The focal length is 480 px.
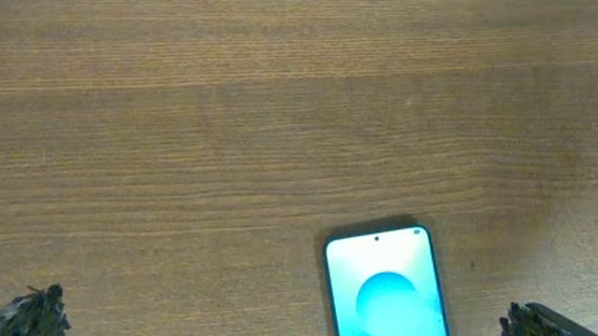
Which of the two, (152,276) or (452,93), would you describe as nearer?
(152,276)

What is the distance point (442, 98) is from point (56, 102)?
0.279 meters

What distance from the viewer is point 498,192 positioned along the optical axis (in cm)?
35.4

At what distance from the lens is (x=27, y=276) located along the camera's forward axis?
12.34 inches

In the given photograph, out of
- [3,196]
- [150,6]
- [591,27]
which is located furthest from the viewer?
[591,27]

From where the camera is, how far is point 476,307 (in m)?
0.340

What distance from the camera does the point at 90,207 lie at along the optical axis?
32.4cm

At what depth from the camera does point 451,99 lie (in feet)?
1.181

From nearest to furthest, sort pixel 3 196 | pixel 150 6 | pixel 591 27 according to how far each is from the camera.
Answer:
pixel 3 196 < pixel 150 6 < pixel 591 27

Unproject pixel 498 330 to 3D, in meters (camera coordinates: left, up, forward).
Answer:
(-0.141, -0.115, 0.340)

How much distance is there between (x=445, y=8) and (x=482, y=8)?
0.030 metres

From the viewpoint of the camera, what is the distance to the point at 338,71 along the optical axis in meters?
0.354

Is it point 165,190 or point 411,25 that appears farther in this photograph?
point 411,25

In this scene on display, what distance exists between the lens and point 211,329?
0.321m

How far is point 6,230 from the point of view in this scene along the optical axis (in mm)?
316

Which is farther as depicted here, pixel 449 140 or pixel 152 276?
pixel 449 140

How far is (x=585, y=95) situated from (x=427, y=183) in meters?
0.148

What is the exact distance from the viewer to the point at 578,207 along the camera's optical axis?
35.8cm

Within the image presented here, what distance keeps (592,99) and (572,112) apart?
0.071ft

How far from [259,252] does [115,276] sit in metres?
0.097

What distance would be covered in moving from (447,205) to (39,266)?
28.4 cm

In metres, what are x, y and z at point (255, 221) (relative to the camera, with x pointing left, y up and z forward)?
(0.030, -0.037, 0.333)

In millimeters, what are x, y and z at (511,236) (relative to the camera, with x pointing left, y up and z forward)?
(-155, -50, 350)
